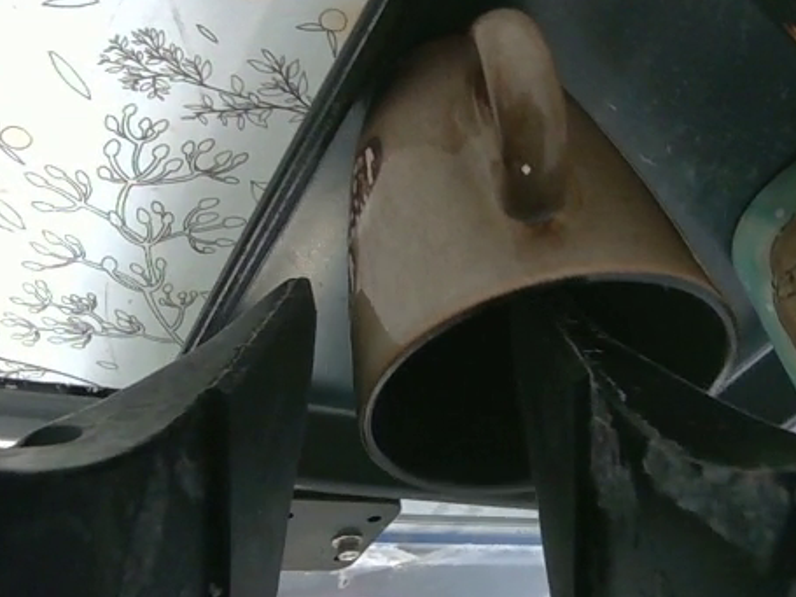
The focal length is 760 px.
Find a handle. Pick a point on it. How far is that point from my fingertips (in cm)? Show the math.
Where the fingertips would meet: at (412, 292), depth ≈ 14.9 cm
Handle: at (520, 76), depth ≈ 10.5 cm
Ahead = object depth − fingertip depth = 10.5 − 14.9 = -4.4 cm
Right of the fingertips ≈ 1.5 cm
Down from the fingertips ≈ -3.5 cm
Straight-line distance = √(ahead² + right² + down²) = √((-4.4)² + 1.5² + (-3.5)²) = 5.8 cm
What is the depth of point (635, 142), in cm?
21.4
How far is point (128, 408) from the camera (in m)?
0.084
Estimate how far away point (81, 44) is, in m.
0.165
